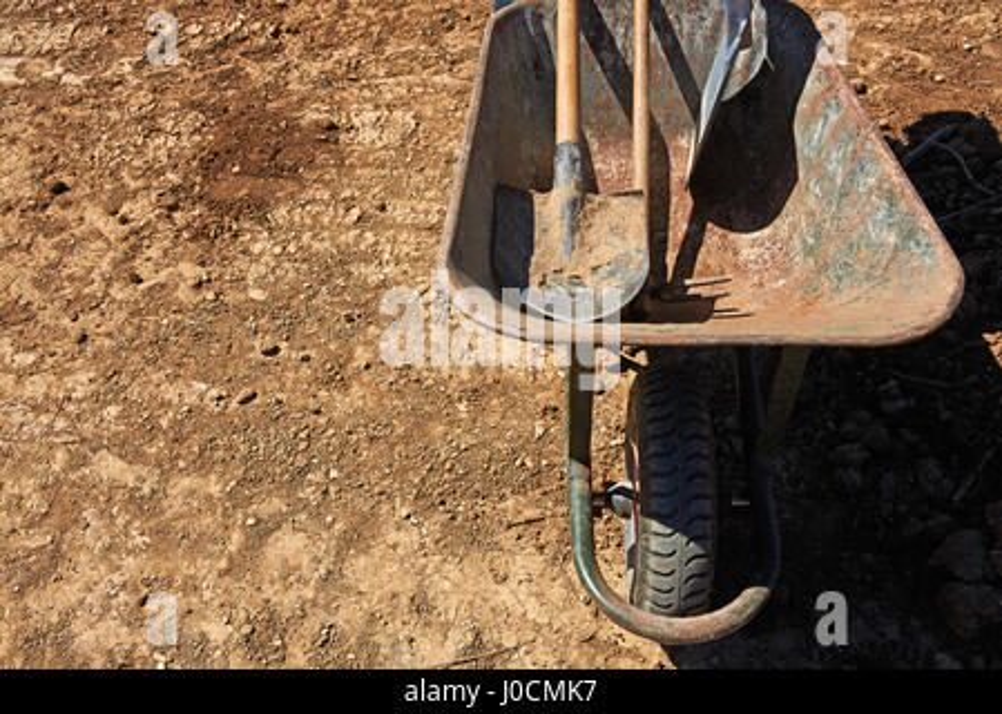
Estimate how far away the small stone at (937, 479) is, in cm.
255.9
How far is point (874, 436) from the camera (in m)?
2.684
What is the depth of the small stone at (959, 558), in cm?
238.7
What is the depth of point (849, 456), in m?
2.662
